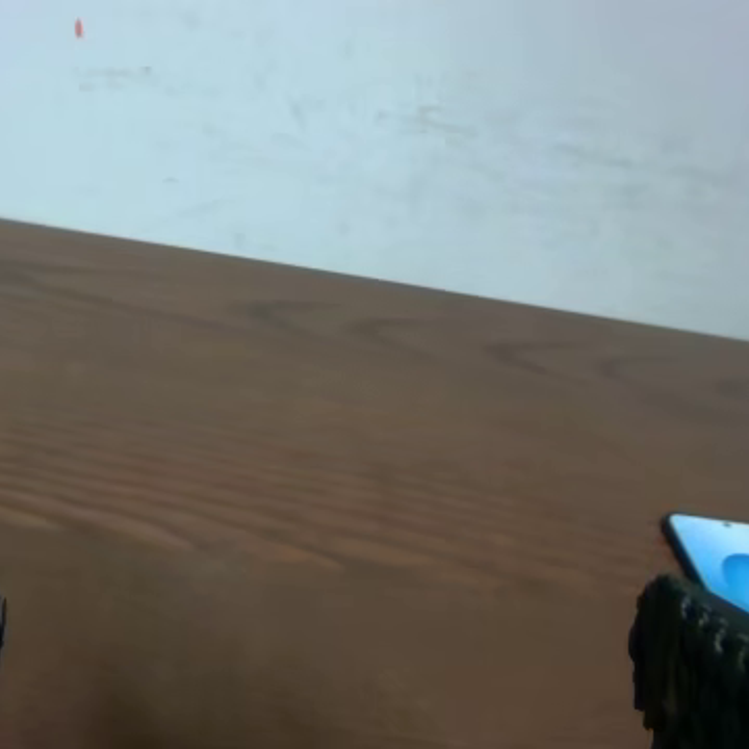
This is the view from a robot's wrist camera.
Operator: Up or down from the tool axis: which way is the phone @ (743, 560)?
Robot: Down.
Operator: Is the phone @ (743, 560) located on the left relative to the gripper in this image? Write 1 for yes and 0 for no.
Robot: 0
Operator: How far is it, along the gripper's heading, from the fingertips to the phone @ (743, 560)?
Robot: Approximately 21.3 cm.
